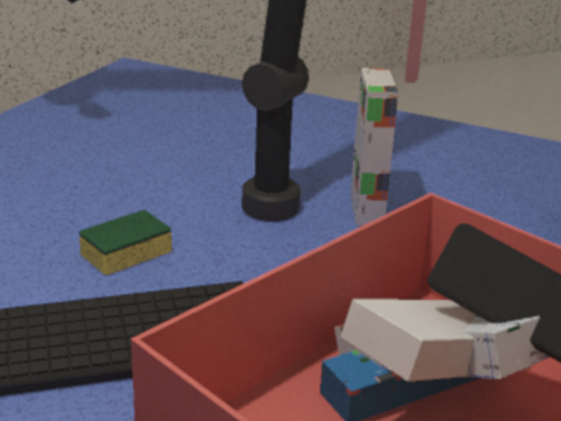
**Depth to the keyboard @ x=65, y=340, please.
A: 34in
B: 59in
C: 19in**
A: 34in

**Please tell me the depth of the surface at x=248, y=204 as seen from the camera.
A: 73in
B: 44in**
B: 44in

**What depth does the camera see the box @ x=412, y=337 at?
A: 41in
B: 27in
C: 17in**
B: 27in

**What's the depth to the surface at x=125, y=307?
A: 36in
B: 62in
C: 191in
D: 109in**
A: 36in

